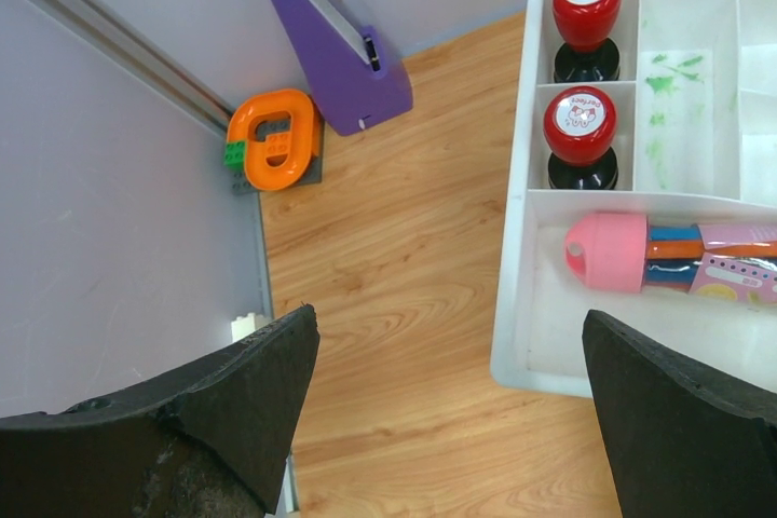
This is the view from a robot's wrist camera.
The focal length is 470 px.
<question>Tell the distance of the fingers tips to the white organizer tray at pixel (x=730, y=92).</question>
<answer>I estimate 22.5 cm.</answer>
<question>How far must I push the gripper forward so the fingertips line up with the pink cap?</question>
<answer>Close to 7.7 cm.</answer>
<question>Compute the depth of the purple stapler in camera coordinates.</question>
<answer>51.0 cm.</answer>
<question>The pink cap, left or right of the fingertips, and how much?</question>
<answer>It's 7.8 cm right.</answer>
